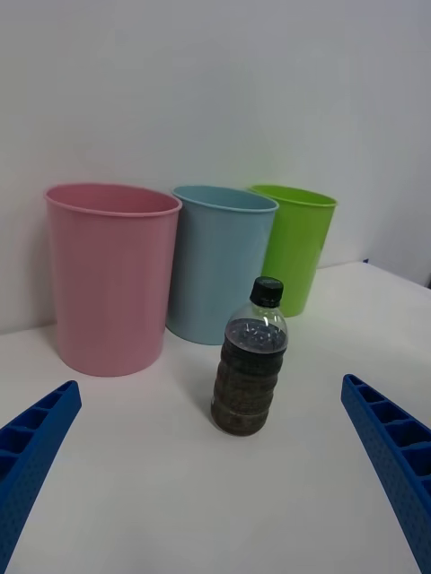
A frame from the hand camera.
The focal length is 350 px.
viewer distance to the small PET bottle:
0.36 meters
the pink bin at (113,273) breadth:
0.14 meters
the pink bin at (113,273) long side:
0.27 meters
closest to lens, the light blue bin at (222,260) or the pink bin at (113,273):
the pink bin
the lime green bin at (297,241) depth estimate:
0.60 meters
